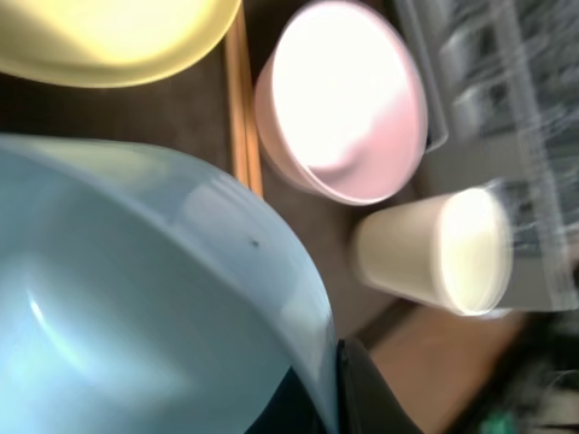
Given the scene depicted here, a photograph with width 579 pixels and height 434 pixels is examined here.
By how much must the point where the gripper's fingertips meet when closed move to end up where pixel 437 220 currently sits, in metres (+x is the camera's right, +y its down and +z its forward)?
(0.075, -0.032, 0.119)

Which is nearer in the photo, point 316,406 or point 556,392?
point 316,406

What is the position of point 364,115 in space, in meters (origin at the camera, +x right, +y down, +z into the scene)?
(0.055, -0.073, 0.279)

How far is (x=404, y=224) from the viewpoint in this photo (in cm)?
24.0

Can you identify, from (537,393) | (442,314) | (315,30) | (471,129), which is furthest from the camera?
(537,393)

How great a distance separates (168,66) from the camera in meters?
0.206

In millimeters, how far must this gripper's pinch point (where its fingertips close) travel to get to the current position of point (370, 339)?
216

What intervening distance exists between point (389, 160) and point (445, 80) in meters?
0.082

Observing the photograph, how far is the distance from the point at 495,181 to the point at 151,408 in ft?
0.860

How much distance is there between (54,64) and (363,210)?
20.6 cm

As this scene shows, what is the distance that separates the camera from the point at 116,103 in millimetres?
207

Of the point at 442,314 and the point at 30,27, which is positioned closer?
the point at 30,27

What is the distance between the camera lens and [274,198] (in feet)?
0.839

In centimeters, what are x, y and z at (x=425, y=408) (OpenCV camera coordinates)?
(11.7, 16.5, 32.5)

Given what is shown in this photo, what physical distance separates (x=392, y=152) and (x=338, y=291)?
0.346ft

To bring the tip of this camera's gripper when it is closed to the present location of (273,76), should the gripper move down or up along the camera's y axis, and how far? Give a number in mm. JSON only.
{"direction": "up", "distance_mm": 106}

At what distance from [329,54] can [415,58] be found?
0.079 m

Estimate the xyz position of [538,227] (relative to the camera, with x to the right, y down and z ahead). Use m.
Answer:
(0.181, 0.007, 0.268)

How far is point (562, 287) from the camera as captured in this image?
0.882ft

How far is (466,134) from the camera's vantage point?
285mm

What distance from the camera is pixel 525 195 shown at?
0.266 metres

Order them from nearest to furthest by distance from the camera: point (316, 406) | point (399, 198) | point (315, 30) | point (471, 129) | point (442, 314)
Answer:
point (316, 406) < point (315, 30) < point (471, 129) < point (399, 198) < point (442, 314)

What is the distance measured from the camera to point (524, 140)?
9.96 inches

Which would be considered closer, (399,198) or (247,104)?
(247,104)

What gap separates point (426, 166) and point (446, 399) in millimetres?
212

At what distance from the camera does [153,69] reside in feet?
0.675

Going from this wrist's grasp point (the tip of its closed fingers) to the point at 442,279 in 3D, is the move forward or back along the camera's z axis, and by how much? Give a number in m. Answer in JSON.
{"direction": "forward", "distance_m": 0.118}
